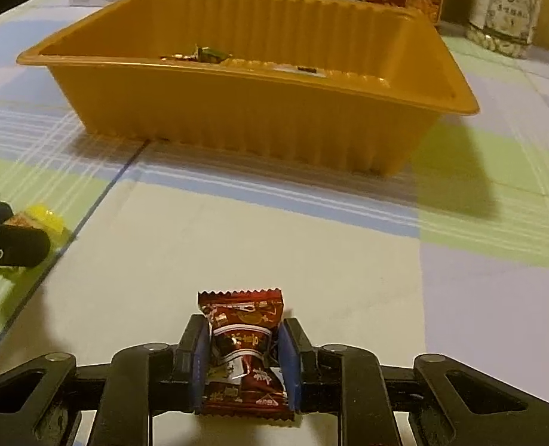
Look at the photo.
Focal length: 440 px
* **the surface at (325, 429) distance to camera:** 13.6 centimetres
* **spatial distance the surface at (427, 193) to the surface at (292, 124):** 9.0 centimetres
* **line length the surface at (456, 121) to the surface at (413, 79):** 5.7 centimetres
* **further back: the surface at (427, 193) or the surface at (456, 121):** the surface at (456, 121)
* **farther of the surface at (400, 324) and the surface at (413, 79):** the surface at (413, 79)
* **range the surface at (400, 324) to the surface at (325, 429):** 6.4 centimetres
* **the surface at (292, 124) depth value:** 24.4 centimetres
